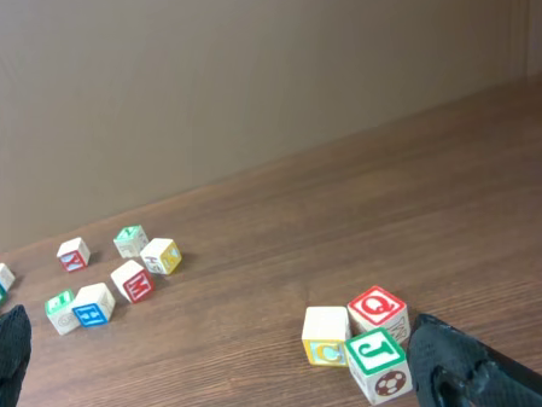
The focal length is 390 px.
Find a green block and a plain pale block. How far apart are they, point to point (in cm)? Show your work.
Green block: at (374, 350), depth ≈ 25.0 cm
Plain pale block: at (326, 333), depth ≈ 27.4 cm
Gap in the image plane ≈ 2.5 cm
Depth gap = 27.4 - 25.0 = 2.4 cm
Total distance = sqrt(gap in the image plane^2 + depth gap^2) = sqrt(2.5^2 + 2.4^2) = 3.5 cm
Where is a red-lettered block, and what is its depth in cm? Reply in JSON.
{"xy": [377, 309], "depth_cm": 27.8}
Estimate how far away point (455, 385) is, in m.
0.08
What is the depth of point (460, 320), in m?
0.28
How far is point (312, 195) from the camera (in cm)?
50.1
